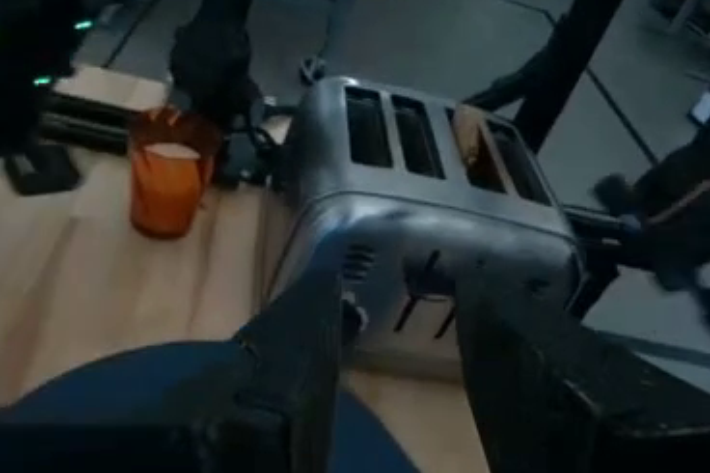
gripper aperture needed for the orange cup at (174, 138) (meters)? ~0.075 m.
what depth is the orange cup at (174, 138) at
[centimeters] ~66.5 cm.
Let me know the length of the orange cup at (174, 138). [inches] ~5.2 in.
